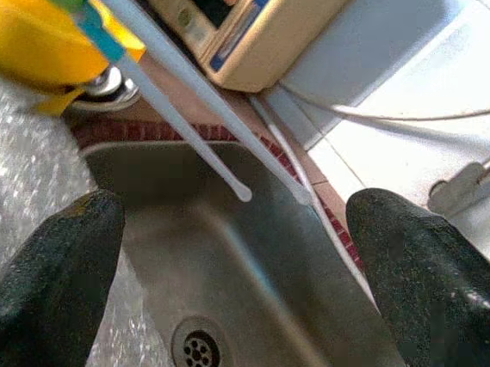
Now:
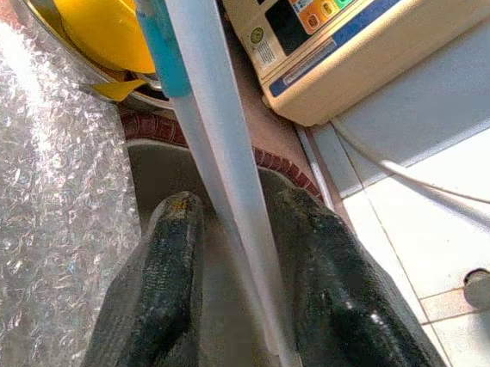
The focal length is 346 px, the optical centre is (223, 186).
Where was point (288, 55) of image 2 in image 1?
[217, 29]
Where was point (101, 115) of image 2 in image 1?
[49, 131]
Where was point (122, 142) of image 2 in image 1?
[76, 150]
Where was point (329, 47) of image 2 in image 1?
[253, 12]
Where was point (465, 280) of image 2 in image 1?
[429, 195]
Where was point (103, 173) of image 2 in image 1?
[64, 181]
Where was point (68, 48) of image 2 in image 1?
[1, 78]
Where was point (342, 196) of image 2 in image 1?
[306, 148]
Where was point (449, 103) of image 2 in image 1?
[379, 37]
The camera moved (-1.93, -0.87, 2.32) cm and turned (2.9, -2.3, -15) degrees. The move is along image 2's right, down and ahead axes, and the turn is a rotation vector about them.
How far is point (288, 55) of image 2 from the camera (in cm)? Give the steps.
Same point in image 1: (217, 29)
Lens distortion: small
Corrected for the turn = (217, 29) rotated by (-2.9, 2.3, 15) degrees = (269, 55)
Disparity in x = 269 - 288 = -19 px
Pixels from centre = 269 - 223 = 46 px
Depth = (focal length * move right - pixels from centre * move ahead) / disparity = (346 * (-1.93) - 46 * 2.32) / (-19) = (-667.78 - 106.72) / (-19) = -774.5 / (-19) = 40.8 cm
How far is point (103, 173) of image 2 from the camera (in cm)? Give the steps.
Same point in image 1: (64, 181)
Lens distortion: small
Corrected for the turn = (64, 181) rotated by (-2.9, 2.3, 15) degrees = (85, 160)
Disparity in x = 85 - 103 = -18 px
Pixels from centre = 85 - 223 = -138 px
Depth = (focal length * move right - pixels from centre * move ahead) / disparity = (346 * (-1.93) - (-138) * 2.32) / (-18) = (-667.78 - (-320.16)) / (-18) = -347.62 / (-18) = 19.3 cm
